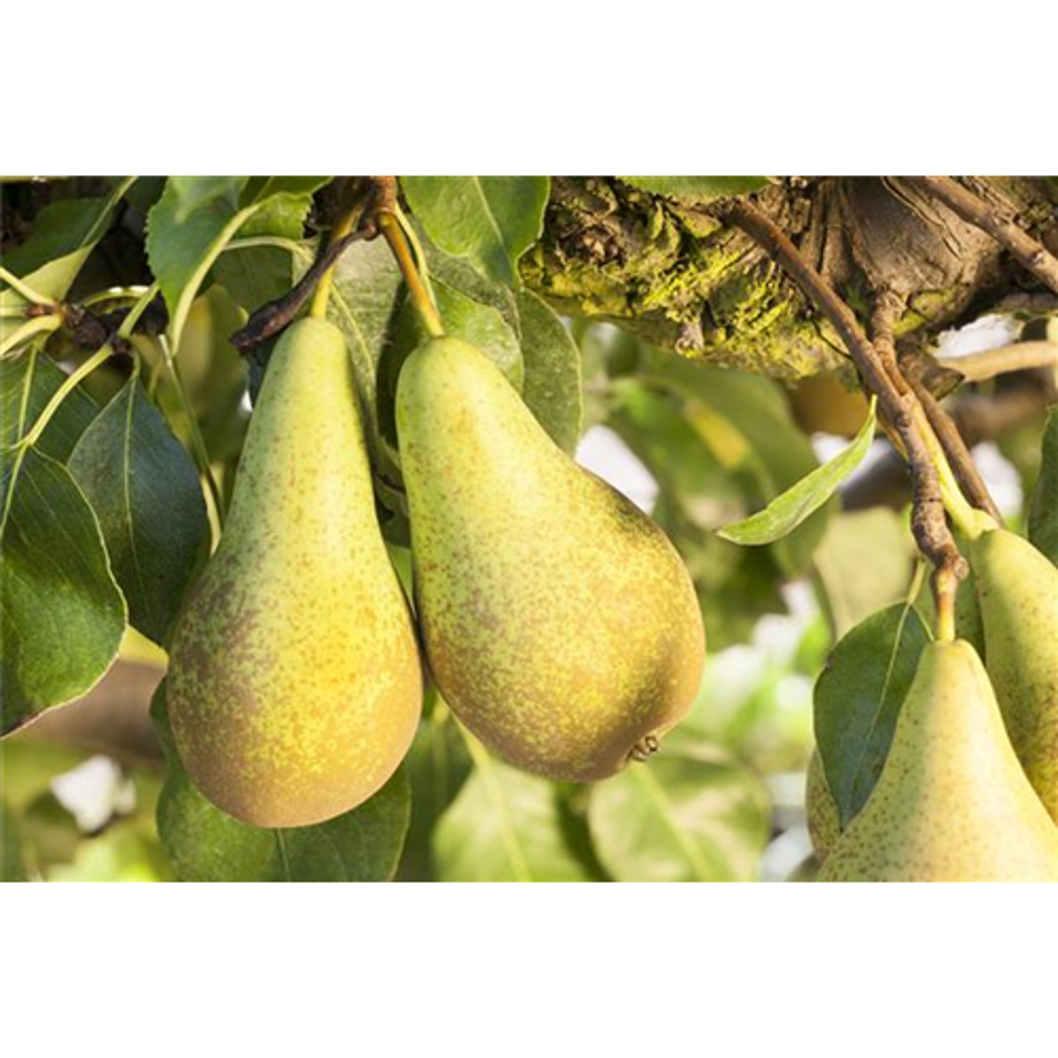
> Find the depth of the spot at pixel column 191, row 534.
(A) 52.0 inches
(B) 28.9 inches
(B) 28.9 inches
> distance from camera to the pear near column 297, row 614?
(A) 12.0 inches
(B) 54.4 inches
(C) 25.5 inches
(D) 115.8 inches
(C) 25.5 inches
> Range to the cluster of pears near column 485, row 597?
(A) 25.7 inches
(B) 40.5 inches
(A) 25.7 inches
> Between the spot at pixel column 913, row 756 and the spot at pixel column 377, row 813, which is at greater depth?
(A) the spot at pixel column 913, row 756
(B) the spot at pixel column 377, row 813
(B) the spot at pixel column 377, row 813
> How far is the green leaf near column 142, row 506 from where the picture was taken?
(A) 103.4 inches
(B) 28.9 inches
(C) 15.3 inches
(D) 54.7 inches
(B) 28.9 inches
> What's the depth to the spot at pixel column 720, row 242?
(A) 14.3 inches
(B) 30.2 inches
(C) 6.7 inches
(B) 30.2 inches
